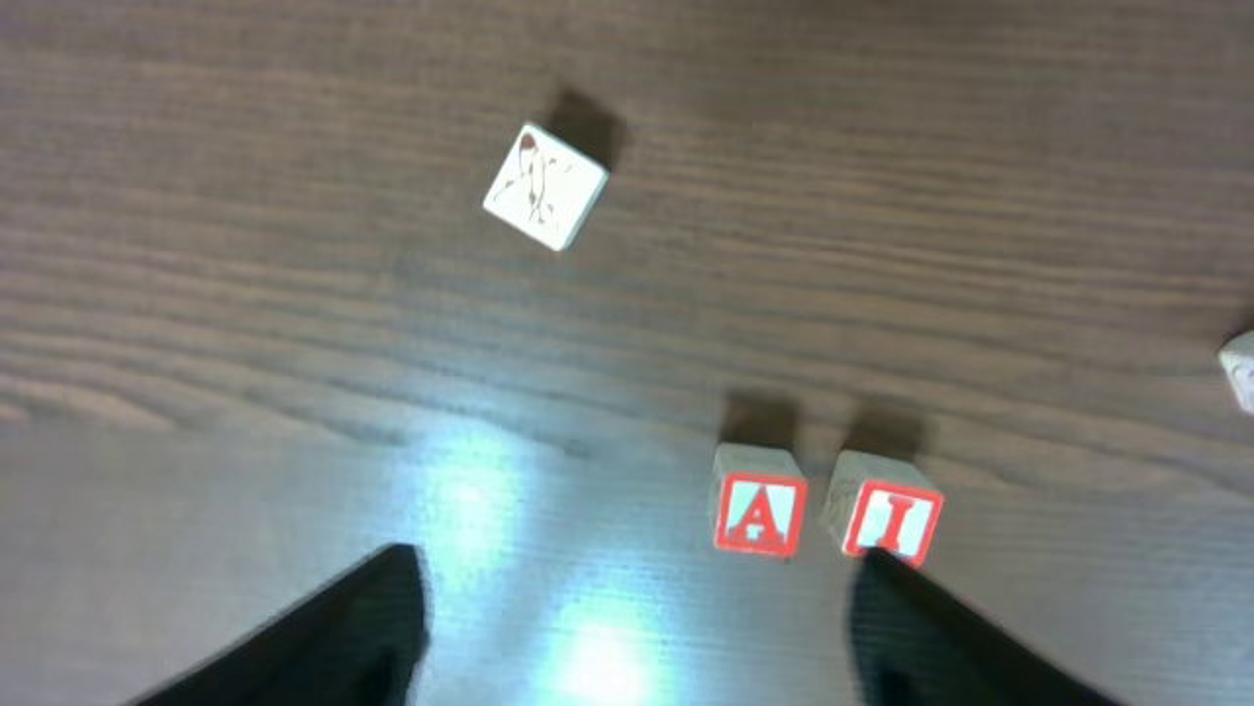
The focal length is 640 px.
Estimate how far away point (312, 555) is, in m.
0.270
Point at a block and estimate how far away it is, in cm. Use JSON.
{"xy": [545, 187], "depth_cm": 20.7}
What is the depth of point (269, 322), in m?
0.250
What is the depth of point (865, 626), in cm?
8.7
